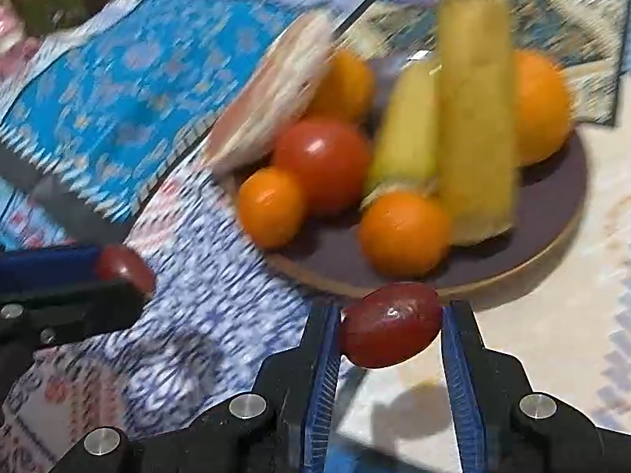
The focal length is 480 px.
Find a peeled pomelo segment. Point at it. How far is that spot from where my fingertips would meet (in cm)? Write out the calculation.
Where the fingertips would meet: at (389, 332), depth ≈ 12.9 cm
Peeled pomelo segment: at (289, 71), depth ≈ 22.5 cm
Ahead = object depth - fingertip depth = 22.5 - 12.9 = 9.6 cm
Right of the fingertips ≈ -4.7 cm
Down from the fingertips ≈ -9.9 cm
Total distance = √(ahead² + right² + down²) = √(9.6² + (-4.7)² + (-9.9)²) = 14.6 cm
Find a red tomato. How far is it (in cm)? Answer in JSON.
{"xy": [324, 152], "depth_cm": 22.1}
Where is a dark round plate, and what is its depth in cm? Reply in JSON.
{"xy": [324, 258], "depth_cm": 22.0}
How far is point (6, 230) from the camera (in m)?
0.251
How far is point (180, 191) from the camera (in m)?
0.272
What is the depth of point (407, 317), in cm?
11.9
